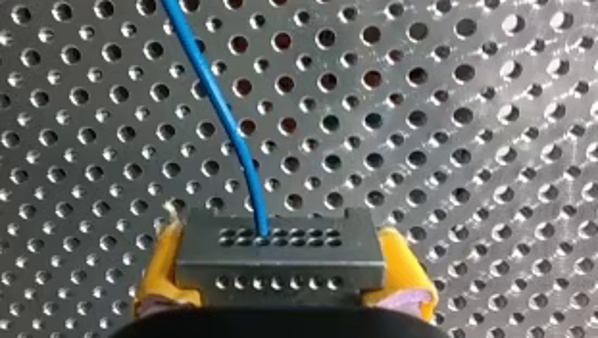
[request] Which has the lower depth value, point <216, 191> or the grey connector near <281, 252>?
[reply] The grey connector near <281, 252>
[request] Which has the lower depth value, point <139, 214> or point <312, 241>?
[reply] Point <312, 241>
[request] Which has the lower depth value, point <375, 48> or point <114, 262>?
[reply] Point <375, 48>
